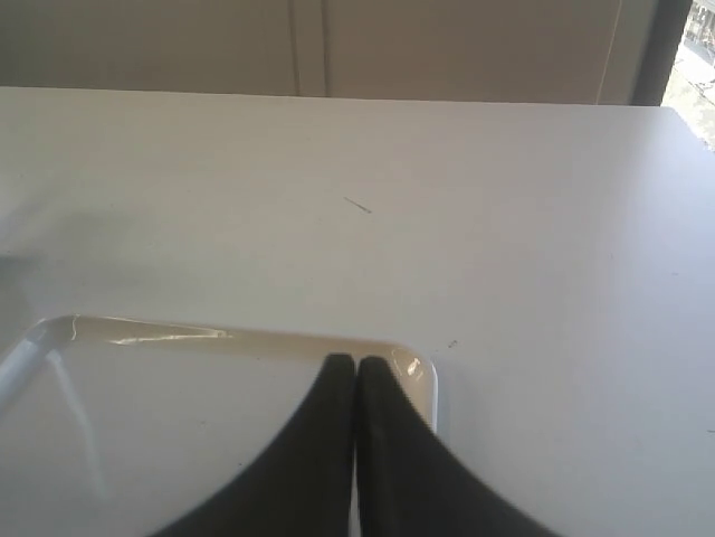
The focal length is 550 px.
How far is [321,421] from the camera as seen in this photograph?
87 millimetres

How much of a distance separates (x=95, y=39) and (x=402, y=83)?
1.400 feet

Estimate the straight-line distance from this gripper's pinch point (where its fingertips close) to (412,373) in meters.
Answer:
0.206

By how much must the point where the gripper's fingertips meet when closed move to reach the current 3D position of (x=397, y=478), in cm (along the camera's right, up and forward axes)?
(0.4, 0.4, -5.1)

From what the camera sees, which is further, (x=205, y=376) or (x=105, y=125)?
(x=105, y=125)

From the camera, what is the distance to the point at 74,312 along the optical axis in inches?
15.26

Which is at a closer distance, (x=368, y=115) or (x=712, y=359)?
(x=712, y=359)

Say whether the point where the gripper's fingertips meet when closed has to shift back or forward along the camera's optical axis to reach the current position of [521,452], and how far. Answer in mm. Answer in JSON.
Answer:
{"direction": "forward", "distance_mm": 161}

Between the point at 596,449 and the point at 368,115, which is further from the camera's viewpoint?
the point at 368,115

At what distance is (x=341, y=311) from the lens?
37.3cm

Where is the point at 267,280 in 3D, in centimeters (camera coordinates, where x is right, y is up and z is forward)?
(-6.5, -2.8, 40.5)

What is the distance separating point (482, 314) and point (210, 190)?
0.286 meters

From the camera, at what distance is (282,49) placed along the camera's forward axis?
74.7cm

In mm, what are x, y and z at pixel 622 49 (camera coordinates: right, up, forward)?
(344, 249, 718)

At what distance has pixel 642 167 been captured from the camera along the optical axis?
51.0 cm

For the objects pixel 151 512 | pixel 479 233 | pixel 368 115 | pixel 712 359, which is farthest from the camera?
pixel 368 115

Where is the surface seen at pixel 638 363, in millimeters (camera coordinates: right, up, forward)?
(164, -70, 324)

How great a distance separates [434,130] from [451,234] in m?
0.202

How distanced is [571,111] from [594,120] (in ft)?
0.105

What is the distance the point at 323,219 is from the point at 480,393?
0.697ft

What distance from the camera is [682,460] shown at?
0.272 meters

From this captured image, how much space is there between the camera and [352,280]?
40.0 centimetres

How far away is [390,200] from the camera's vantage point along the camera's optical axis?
48.8 cm

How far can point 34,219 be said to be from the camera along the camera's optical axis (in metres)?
0.492

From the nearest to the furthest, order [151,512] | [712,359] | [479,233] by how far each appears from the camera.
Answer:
1. [151,512]
2. [712,359]
3. [479,233]

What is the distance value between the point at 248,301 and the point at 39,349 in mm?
135

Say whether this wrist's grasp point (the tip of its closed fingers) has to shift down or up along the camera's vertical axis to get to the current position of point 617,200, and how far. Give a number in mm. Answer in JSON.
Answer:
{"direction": "up", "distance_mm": 69}
